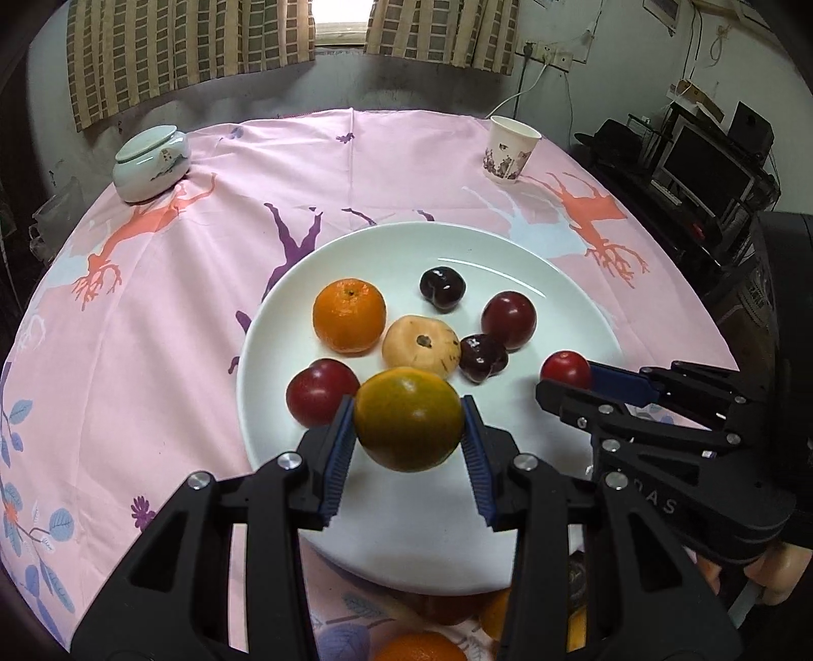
- Does the orange at (348, 310) measure narrower than 7.2 cm? Answer yes or no.
- yes
- Toward the white oval plate at (405, 531): does the paper cup go closer to the camera or farther from the camera?
- closer
- With respect to the orange at (348, 310), is the paper cup on the right or the left as seen in the photo?
- right
- To reach where the paper cup sits, must the orange at (348, 310) move closer to the camera or farther from the camera?
- farther
- in the photo, does the white oval plate at (405, 531) have to go down or up to get to the paper cup?
- up
- When the white oval plate at (405, 531) is moved to the orange at (348, 310), is the motion up or down in the image?
- up
